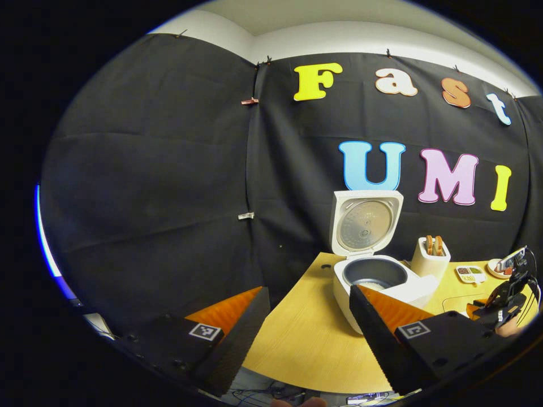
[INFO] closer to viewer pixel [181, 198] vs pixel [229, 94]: pixel [181, 198]
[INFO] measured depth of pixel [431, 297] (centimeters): 26
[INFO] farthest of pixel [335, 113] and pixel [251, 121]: pixel [251, 121]
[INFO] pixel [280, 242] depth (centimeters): 104
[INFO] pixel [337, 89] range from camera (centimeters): 75
